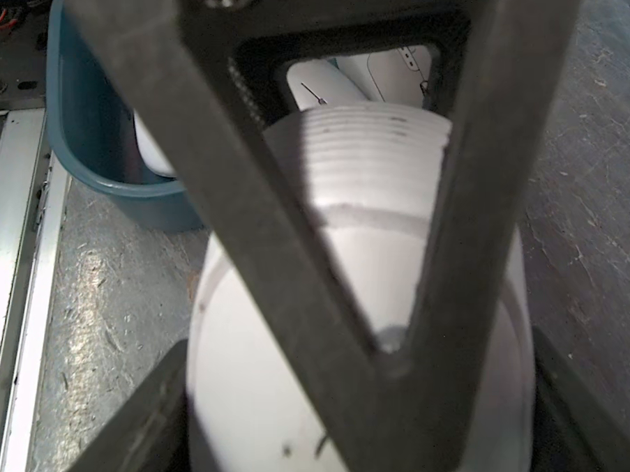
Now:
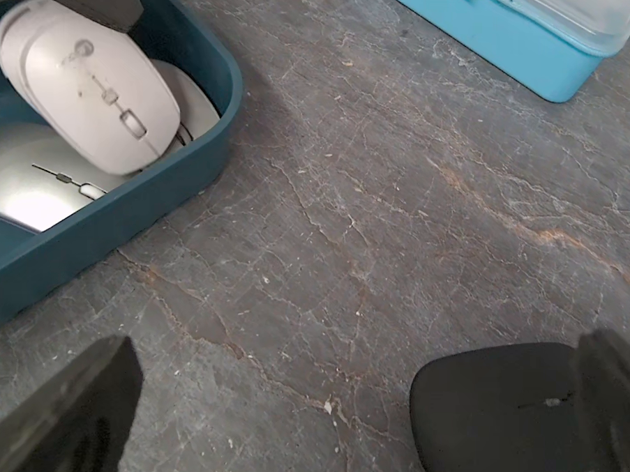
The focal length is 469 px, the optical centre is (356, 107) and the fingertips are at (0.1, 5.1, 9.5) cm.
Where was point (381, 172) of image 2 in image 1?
[622, 214]
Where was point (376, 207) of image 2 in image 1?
[609, 250]
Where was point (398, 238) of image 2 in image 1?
out of view
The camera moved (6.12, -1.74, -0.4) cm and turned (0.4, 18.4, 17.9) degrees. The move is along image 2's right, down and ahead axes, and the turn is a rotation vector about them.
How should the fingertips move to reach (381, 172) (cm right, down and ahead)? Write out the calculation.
In image 1: (622, 214)
Lens distortion: small
Corrected for the turn = (622, 214) rotated by (-0.4, -18.4, -17.9) degrees = (468, 149)
Disparity in x = 468 − 381 = 87 px
Pixels from centre = 468 − 356 = 112 px
Depth = (focal length × move right − pixels from centre × move ahead) / disparity = (469 × 6.12 − 112 × (-0.4)) / 87 = (2870.28 − (-44.8)) / 87 = 2915.08 / 87 = 33.5 cm
Right of the camera ≈ 1.8 cm
Down from the camera ≈ 4.3 cm
From the fingertips = (right, down, depth) − fingertips = (1.8, 4.3, 33.5) − (0.1, 5.1, 9.5) = (1.7, -0.8, 24.0) cm
If I closed now, would that point be between the fingertips? no
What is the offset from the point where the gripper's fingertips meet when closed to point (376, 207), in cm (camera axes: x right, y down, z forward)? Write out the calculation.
In image 1: (609, 250)
Lens distortion: small
Corrected for the turn = (609, 250) rotated by (-0.4, -18.4, -17.9) degrees = (468, 183)
Disparity in x = 468 − 376 = 92 px
Pixels from centre = 468 − 356 = 112 px
Depth = (focal length × move right − pixels from centre × move ahead) / disparity = (469 × 6.12 − 112 × (-0.4)) / 92 = (2870.28 − (-44.8)) / 92 = 2915.08 / 92 = 31.7 cm
Right of the camera ≈ 1.3 cm
Down from the camera ≈ 6.3 cm
From the fingertips = (right, down, depth) − fingertips = (1.3, 6.3, 31.7) − (0.1, 5.1, 9.5) = (1.2, 1.2, 22.2) cm
If I closed now, would that point be between the fingertips? no
